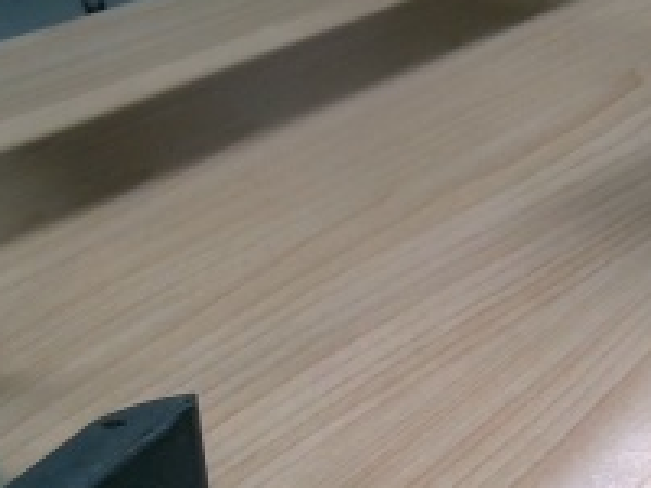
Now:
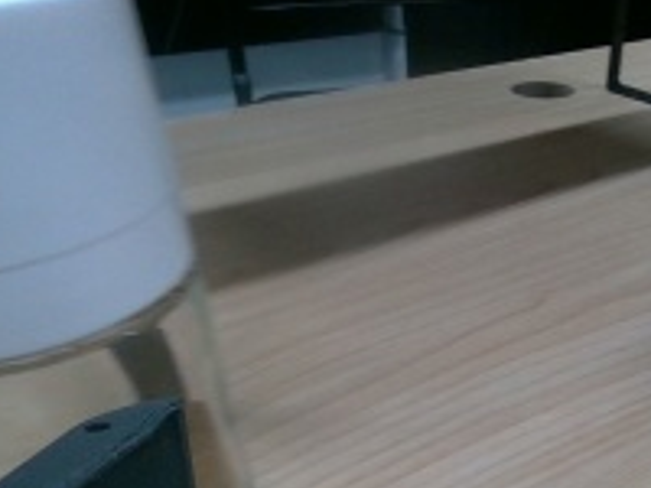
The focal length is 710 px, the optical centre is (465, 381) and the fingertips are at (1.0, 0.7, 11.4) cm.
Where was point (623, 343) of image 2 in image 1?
[477, 229]
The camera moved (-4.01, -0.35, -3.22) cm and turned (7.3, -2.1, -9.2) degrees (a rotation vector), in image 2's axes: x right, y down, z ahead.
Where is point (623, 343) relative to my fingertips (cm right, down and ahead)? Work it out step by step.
In image 1: (477, 229)
Lens distortion: small
Corrected for the turn = (477, 229) rotated by (-7.3, 2.1, 9.2) degrees = (519, 327)
Disparity in x = 519 - 623 = -104 px
Pixels from centre = 519 - 465 = 54 px
Depth = (focal length * move right - pixels from centre * move ahead) / disparity = (710 * (-4.01) - 54 * (-3.22)) / (-104) = (-2847.1 - (-173.88)) / (-104) = -2673.22 / (-104) = 25.7 cm
Right of the camera = (x - centre x) * depth / focal length = (623 - 465) * 25.7 / 710 = 5.7 cm
Down from the camera = (y - centre y) * depth / focal length = (343 - 381) * 25.7 / 710 = -1.4 cm
Offset = (right, down, depth) - fingertips = (5.7, -1.4, 25.7) - (1.0, 0.7, 11.4) = (4.7, -2.1, 14.3) cm
Between the fingers? no
